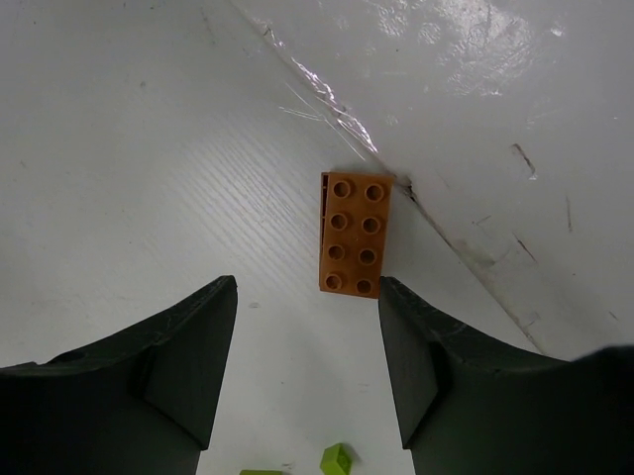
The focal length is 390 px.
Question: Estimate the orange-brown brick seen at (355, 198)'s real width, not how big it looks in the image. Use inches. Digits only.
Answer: 1.3

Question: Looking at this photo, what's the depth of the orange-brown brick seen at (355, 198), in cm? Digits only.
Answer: 19.0

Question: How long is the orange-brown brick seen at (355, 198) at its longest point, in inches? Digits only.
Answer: 2.4

